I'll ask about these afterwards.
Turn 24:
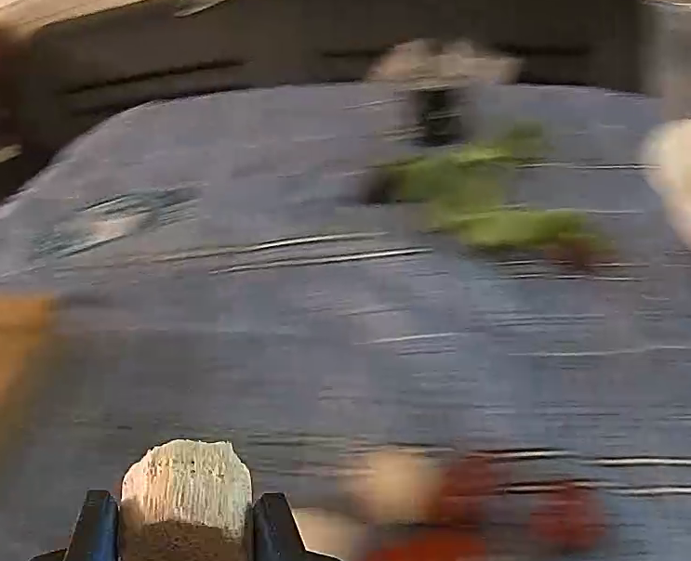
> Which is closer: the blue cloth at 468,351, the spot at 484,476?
spot at 484,476
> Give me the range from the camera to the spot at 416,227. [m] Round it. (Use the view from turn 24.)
0.40
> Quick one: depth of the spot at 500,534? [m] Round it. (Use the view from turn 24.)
0.21
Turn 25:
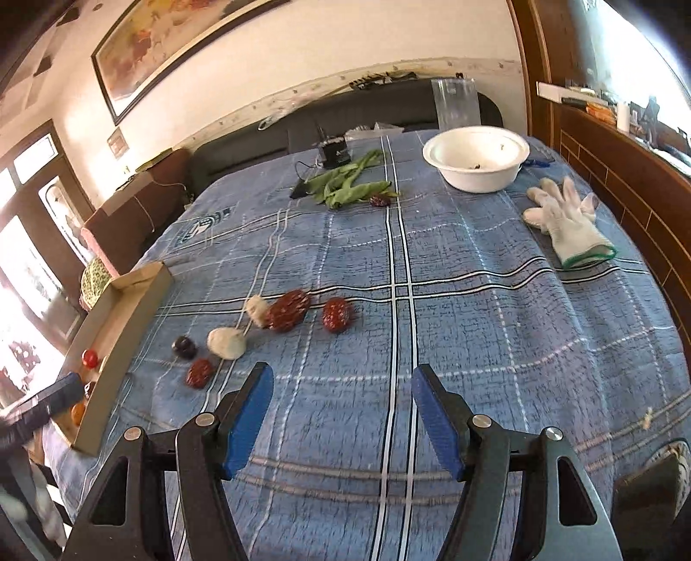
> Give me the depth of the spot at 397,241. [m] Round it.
0.27
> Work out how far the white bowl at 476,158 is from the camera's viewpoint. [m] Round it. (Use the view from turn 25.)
0.32
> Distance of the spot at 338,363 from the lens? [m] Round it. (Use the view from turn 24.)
0.30
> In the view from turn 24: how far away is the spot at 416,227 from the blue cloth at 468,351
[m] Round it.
0.13
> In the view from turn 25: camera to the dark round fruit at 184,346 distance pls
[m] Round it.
0.23
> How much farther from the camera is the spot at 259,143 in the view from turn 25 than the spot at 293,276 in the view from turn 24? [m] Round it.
0.88
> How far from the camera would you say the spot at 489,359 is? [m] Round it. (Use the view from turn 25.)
0.16
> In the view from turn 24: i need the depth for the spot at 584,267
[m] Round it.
0.34
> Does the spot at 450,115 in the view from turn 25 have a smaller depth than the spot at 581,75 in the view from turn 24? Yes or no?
Yes.
